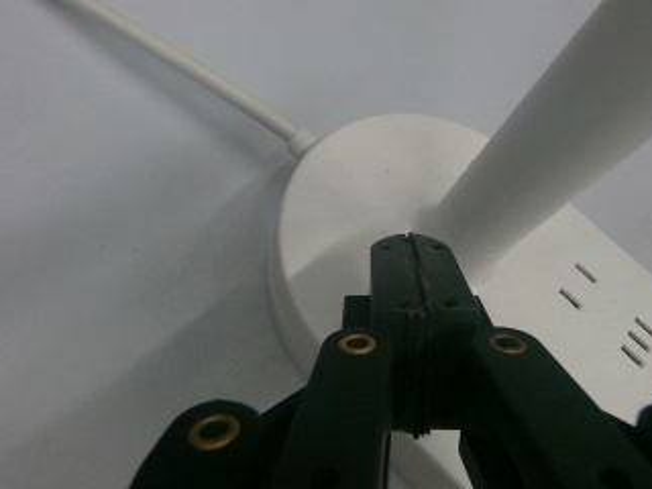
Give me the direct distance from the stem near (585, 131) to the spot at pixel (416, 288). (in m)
0.040 metres
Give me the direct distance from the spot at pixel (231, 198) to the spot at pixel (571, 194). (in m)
0.106 metres
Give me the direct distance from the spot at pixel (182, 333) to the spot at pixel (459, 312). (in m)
0.087 metres
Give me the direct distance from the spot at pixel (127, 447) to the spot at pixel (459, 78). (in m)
0.197 metres
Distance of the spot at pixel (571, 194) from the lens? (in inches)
3.4 inches
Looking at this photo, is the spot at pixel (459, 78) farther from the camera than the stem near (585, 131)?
yes
